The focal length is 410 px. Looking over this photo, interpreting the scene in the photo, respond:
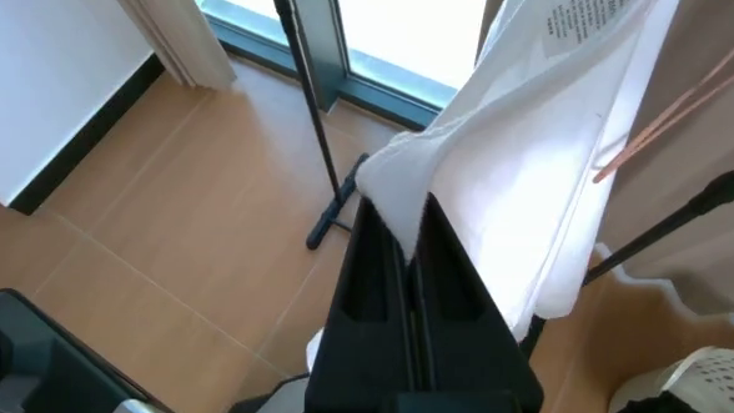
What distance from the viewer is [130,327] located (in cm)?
137.7

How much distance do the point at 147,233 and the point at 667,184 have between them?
162.2 centimetres

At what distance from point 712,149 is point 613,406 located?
732 mm

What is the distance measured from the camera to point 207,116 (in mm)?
1701

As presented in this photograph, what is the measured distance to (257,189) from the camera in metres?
1.55

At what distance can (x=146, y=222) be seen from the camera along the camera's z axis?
5.031 ft

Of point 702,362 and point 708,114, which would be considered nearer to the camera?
point 708,114

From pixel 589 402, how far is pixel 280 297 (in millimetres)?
1003

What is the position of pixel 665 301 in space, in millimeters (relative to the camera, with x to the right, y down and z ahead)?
(933, 296, 1255)

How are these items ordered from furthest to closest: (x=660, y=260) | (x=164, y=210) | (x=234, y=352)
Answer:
1. (x=164, y=210)
2. (x=234, y=352)
3. (x=660, y=260)

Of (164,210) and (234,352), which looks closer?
(234,352)

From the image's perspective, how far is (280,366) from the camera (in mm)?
1287

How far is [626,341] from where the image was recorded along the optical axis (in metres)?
1.22

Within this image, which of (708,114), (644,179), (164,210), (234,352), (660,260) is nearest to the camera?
(708,114)

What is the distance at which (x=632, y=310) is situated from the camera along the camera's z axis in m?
1.25

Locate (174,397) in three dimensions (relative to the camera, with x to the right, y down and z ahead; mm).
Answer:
(-613, 607, 1271)

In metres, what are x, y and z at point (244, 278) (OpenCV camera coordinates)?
(-0.429, 0.252, 1.411)

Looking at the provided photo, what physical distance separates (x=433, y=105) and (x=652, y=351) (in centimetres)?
105.2

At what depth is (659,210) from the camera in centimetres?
100.7

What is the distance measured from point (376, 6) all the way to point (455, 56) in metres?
0.29

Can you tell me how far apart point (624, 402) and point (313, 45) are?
1365 mm

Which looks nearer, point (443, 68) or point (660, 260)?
point (660, 260)

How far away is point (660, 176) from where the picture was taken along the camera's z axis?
0.87 m
